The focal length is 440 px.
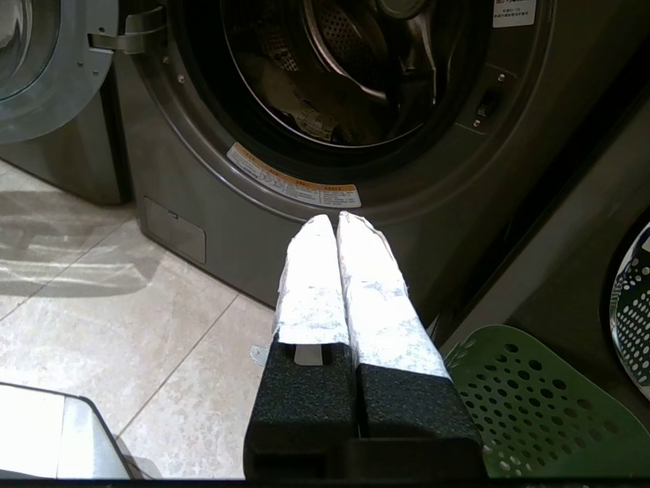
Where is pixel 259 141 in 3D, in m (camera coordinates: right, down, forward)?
(-0.105, -0.161, 0.692)

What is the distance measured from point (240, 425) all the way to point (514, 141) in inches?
24.76

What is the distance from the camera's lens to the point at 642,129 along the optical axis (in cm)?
44.2

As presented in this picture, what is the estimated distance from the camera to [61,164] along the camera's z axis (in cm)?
95.8

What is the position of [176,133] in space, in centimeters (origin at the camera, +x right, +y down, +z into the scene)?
(-24.8, -18.3, 71.8)

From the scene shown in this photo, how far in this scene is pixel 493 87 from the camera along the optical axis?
0.499 meters

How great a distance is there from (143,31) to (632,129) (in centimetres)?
61.4

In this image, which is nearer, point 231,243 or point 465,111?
point 465,111

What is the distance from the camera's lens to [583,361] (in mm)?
624

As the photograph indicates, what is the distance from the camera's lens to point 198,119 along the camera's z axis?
691mm

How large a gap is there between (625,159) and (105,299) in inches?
34.92

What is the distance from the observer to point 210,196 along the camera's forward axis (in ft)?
2.570

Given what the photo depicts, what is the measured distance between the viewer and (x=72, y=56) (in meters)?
0.608

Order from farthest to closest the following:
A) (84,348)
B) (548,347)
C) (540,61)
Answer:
(84,348)
(548,347)
(540,61)

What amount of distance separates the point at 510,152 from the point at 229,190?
0.443 meters

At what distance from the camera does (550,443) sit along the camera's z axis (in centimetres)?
69.1

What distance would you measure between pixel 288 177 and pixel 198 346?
0.404 meters

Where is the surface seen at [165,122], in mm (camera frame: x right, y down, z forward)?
(-266, -203, 719)

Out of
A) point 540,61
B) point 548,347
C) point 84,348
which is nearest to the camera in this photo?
point 540,61

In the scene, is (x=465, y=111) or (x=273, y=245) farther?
(x=273, y=245)

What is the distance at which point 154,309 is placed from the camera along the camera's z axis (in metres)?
0.893

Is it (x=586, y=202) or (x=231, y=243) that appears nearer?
(x=586, y=202)

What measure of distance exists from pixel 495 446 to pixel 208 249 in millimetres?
643
